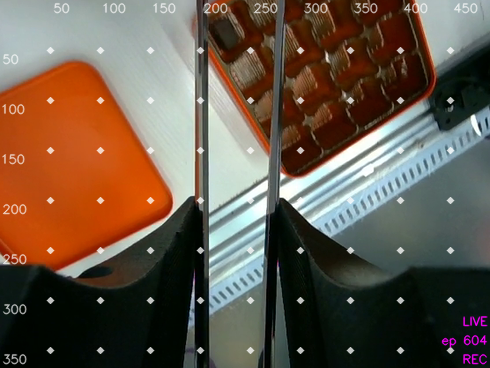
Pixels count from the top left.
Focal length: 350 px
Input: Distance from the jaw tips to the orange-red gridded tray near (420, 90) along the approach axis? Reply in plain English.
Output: The approach-axis offset between the TCP and the orange-red gridded tray near (420, 90) is 202 mm.
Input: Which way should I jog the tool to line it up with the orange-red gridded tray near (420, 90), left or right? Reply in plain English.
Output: The lateral correction needed for the orange-red gridded tray near (420, 90) is to the right.
